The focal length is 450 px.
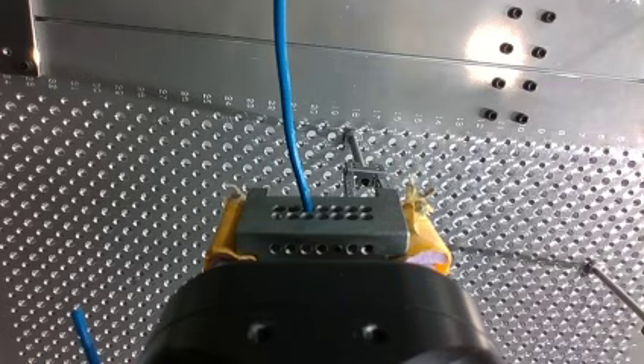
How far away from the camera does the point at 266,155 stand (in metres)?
0.444

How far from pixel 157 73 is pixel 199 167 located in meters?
0.095

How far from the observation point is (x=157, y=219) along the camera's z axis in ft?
1.532

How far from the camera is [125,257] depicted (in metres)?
0.483

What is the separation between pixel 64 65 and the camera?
408 millimetres

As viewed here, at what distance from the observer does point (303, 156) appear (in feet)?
1.465

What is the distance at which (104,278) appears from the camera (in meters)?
0.492

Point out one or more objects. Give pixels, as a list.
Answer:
- grey connector [319,222]

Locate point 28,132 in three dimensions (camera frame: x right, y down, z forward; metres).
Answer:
(-0.275, -0.051, 0.429)

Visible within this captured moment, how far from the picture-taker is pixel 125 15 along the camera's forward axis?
394 millimetres

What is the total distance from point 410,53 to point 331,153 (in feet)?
0.389

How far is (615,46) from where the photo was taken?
413 millimetres

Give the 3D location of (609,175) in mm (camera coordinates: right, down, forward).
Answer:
(292, -12, 461)

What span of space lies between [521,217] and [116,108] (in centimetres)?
41.6

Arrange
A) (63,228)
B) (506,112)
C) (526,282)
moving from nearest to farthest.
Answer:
(506,112) → (63,228) → (526,282)

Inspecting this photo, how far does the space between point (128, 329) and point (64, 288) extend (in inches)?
3.23

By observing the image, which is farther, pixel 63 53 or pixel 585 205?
pixel 585 205

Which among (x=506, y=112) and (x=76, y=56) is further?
(x=506, y=112)
